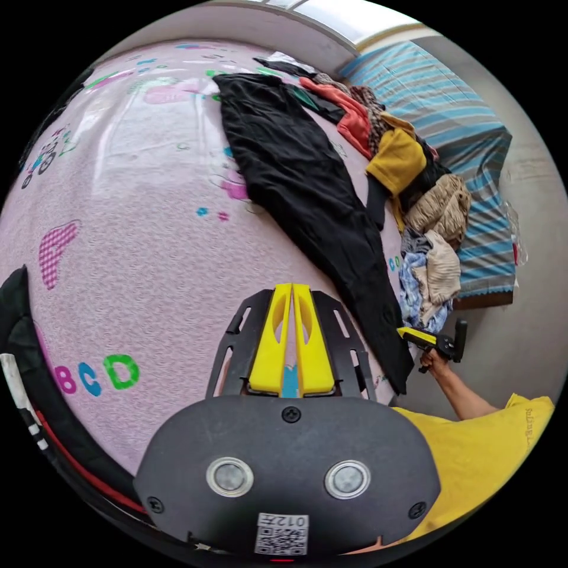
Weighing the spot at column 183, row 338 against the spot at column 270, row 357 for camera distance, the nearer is the spot at column 270, row 357.
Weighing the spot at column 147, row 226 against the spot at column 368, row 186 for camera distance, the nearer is the spot at column 147, row 226.
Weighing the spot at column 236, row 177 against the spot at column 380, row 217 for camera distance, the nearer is the spot at column 236, row 177.
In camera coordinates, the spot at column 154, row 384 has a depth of 11cm.
